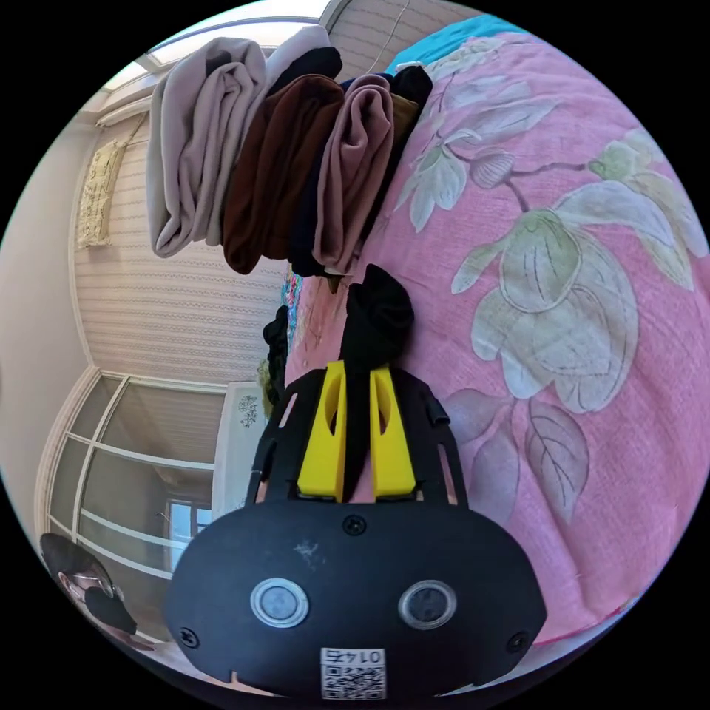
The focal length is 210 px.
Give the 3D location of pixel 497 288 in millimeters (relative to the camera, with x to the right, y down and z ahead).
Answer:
(76, -41, 93)

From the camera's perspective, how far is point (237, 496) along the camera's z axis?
1302 mm

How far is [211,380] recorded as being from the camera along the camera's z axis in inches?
82.54

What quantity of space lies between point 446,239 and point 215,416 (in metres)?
2.707

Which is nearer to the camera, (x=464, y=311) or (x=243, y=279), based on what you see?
(x=464, y=311)

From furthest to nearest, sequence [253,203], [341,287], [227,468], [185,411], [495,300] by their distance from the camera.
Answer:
[185,411] > [227,468] > [341,287] > [253,203] > [495,300]

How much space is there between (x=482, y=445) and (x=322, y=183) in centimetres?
29.0

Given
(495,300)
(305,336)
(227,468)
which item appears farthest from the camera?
(227,468)

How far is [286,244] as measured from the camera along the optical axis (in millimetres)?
270

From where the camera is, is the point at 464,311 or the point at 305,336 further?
the point at 305,336

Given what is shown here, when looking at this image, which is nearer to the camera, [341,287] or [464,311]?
[464,311]

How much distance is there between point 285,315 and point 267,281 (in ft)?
3.071

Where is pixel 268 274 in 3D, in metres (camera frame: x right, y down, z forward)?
(-0.811, -0.816, 1.705)

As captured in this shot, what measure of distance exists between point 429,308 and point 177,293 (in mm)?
2245

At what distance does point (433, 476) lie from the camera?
0.201 feet

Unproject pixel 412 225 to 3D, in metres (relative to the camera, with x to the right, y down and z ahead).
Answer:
(0.049, -0.121, 0.156)

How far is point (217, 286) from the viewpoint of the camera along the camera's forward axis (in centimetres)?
158.3

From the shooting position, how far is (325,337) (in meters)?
0.396

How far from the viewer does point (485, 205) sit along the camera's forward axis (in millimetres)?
90

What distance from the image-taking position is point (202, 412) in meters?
2.073

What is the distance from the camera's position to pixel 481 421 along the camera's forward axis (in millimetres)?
97

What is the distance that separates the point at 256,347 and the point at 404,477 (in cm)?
230.8

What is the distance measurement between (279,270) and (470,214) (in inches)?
76.76
